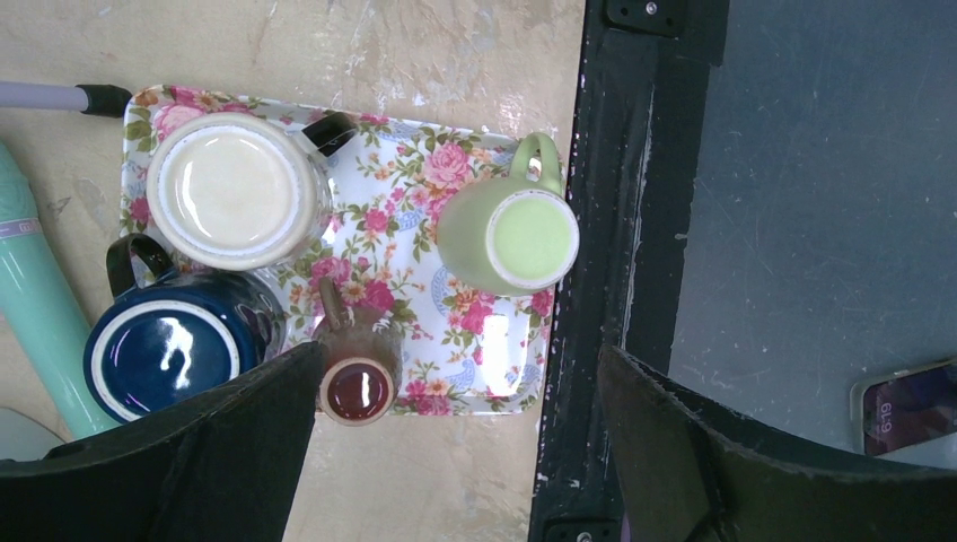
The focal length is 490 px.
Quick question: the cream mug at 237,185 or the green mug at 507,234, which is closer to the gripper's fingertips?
green mug
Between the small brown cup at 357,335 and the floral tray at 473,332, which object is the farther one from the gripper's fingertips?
floral tray
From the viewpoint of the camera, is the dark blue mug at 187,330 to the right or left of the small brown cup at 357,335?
left
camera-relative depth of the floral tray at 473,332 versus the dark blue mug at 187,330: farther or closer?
farther
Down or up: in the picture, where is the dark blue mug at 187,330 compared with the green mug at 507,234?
down
